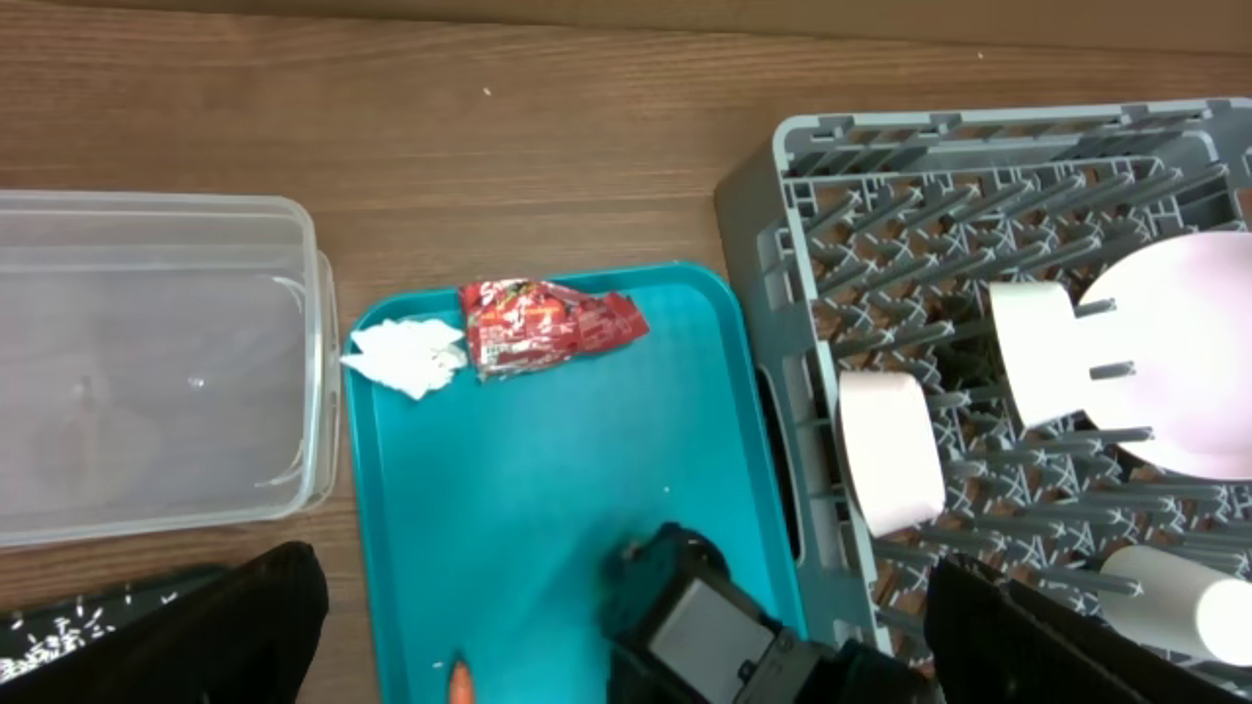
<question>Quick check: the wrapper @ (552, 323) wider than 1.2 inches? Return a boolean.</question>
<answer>True</answer>
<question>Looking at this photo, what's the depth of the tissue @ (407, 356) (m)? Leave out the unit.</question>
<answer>0.448</answer>
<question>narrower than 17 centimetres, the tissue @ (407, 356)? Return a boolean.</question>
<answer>True</answer>
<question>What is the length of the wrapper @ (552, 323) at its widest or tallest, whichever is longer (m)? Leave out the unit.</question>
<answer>0.131</answer>
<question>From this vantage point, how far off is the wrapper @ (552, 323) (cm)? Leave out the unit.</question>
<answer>47.5</answer>
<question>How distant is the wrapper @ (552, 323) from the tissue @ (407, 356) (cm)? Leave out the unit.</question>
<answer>10.6</answer>
